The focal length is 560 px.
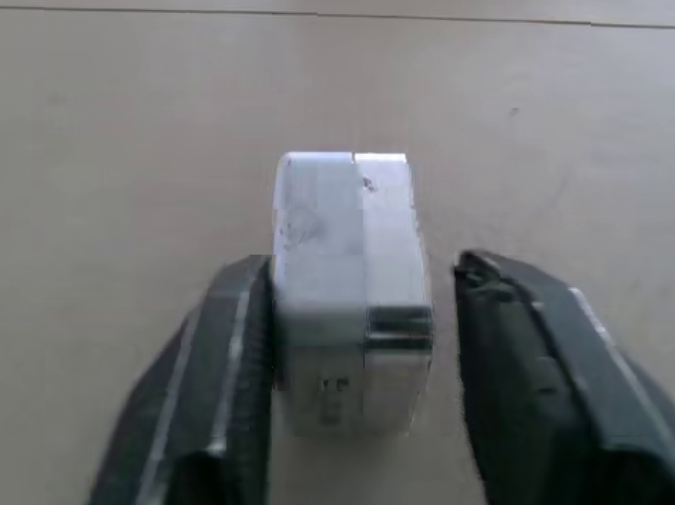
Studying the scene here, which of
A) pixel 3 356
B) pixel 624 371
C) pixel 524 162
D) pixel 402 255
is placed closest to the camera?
pixel 624 371

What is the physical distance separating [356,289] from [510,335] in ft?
0.073

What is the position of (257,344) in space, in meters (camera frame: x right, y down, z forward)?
(-0.011, 0.012, 0.075)

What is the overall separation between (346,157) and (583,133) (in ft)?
0.269

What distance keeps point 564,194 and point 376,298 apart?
7.6 centimetres

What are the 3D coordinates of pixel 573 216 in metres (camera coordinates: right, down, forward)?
(0.054, -0.008, 0.132)

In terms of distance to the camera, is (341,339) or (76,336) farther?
(76,336)

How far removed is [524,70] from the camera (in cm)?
16.9

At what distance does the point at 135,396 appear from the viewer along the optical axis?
6.4 cm

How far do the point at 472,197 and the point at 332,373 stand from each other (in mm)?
66

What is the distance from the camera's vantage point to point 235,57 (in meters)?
0.174

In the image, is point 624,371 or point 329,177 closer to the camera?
point 624,371

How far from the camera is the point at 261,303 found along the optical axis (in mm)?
83

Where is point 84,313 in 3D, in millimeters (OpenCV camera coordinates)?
(-54, 13, 117)

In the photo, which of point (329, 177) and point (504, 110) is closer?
point (329, 177)

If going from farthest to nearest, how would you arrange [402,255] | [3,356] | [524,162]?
[524,162], [3,356], [402,255]

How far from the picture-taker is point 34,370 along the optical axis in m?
0.110

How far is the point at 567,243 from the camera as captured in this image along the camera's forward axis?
127mm

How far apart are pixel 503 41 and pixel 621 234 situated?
0.263ft

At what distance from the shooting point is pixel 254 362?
0.234 feet

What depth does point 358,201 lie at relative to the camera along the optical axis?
9.5cm

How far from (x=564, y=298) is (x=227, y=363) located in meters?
0.044

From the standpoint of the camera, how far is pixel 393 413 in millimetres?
94
